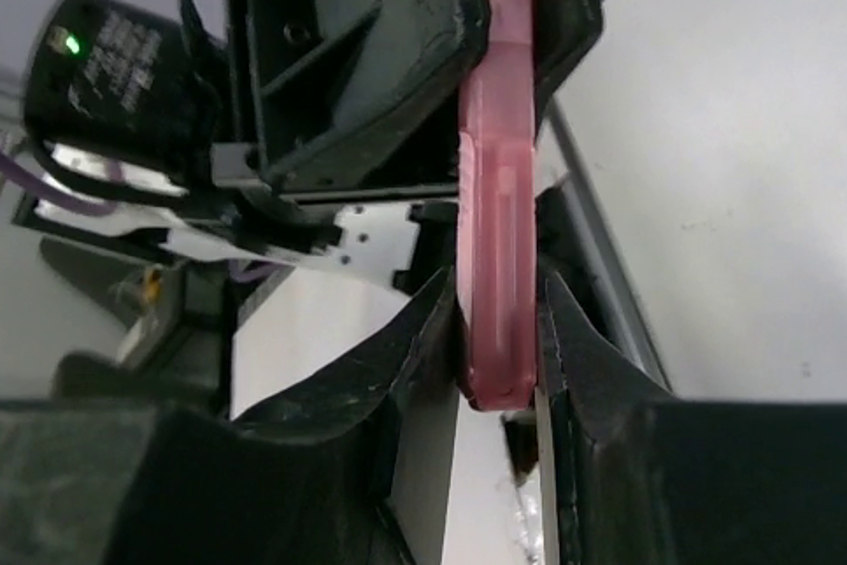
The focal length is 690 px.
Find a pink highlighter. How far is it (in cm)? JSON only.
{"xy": [497, 243], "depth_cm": 11.9}
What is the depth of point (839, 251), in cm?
40.9
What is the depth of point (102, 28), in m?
0.228
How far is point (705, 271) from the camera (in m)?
0.471
